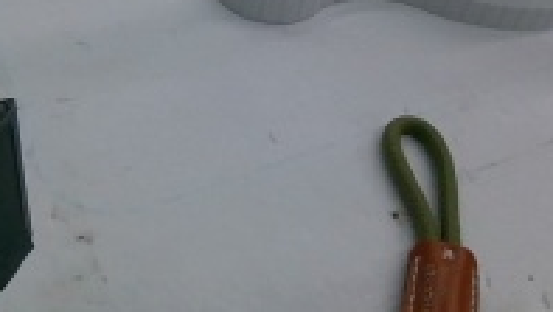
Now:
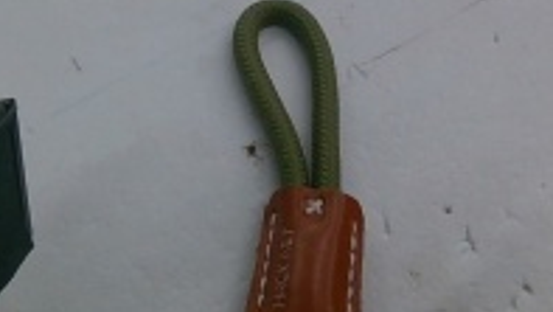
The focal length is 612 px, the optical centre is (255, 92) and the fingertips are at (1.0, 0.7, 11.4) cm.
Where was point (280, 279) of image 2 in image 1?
[426, 295]
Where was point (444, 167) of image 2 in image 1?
[528, 249]
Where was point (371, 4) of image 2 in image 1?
[476, 131]
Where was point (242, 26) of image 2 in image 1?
[390, 130]
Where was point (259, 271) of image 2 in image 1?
[408, 291]
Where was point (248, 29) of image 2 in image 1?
[394, 133]
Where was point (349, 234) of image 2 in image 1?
[470, 276]
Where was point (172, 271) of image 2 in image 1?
[343, 285]
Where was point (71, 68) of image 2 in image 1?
[268, 140]
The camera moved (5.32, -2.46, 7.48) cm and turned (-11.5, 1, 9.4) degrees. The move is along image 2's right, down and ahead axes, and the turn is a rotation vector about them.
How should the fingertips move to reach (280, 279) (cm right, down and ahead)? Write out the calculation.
Same point in image 1: (426, 295)
Lens distortion: small
Without the rotation = (426, 295) rotated by (11.5, -1, -9.4) degrees = (428, 137)
Parallax in x = 428 - 280 = 148 px
Pixels from centre = 428 - 255 = 173 px
Depth = (focal length * move right - pixels from centre * move ahead) / parallax = (612 * 5.32 - 173 * 7.48) / 148 = (3255.84 - 1294.04) / 148 = 1961.8 / 148 = 13.3 cm
Right of the camera = (x - centre x) * depth / focal length = (280 - 255) * 13.3 / 612 = 0.5 cm
Down from the camera = (y - centre y) * depth / focal length = (279 - 92) * 13.3 / 612 = 4.1 cm
Offset = (right, down, depth) - fingertips = (0.5, 4.1, 13.3) - (1.0, 0.7, 11.4) = (-0.5, 3.4, 1.9) cm
Between the fingers? no
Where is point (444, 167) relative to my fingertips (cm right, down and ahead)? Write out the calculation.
Same point in image 1: (528, 249)
Lens distortion: small
Without the rotation = (528, 249) rotated by (11.5, -1, -9.4) degrees = (521, 79)
Parallax in y = 79 - 167 = -88 px
Pixels from centre = 79 - 92 = -13 px
Depth = (focal length * move down - pixels from centre * move ahead) / parallax = (612 * (-2.46) - (-13) * 7.48) / (-88) = (-1505.52 - (-97.24)) / (-88) = -1408.28 / (-88) = 16.0 cm
Right of the camera = (x - centre x) * depth / focal length = (444 - 255) * 16.0 / 612 = 4.9 cm
Down from the camera = (y - centre y) * depth / focal length = (167 - 92) * 16.0 / 612 = 2.0 cm
Offset = (right, down, depth) - fingertips = (4.9, 2.0, 16.0) - (1.0, 0.7, 11.4) = (3.9, 1.3, 4.6) cm
Between the fingers? no
